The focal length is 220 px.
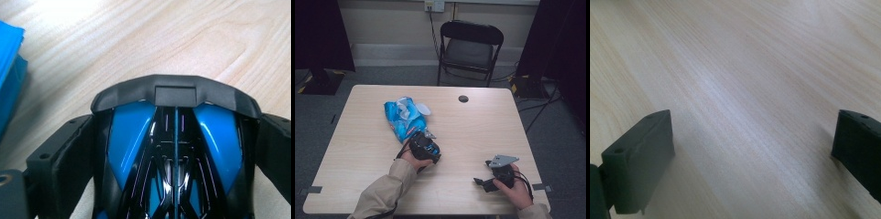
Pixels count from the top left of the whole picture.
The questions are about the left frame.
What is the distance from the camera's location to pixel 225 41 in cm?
13.8

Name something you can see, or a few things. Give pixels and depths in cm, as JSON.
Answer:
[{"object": "glossy blue-and-black toy car", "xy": [175, 157], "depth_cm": 7.3}]

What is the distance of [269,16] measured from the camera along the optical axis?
0.474ft

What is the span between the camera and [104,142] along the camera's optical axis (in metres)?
0.077

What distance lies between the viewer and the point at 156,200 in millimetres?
69

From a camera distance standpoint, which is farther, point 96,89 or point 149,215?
point 96,89

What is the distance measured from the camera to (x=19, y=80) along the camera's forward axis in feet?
0.386

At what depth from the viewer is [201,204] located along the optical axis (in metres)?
0.068

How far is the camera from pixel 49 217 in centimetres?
6.4

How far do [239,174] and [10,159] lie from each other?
0.362 ft

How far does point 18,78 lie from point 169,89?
0.085m

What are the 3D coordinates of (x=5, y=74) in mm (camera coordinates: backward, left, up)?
(-93, 59, 14)

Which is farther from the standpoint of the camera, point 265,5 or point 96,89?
point 265,5

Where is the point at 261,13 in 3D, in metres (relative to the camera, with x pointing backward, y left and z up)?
(-0.146, -0.081, 0.066)

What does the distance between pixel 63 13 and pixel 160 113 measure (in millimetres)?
114

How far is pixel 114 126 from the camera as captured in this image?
3.08 inches

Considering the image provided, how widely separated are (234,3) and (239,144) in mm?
119

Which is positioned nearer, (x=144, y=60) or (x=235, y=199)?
(x=235, y=199)
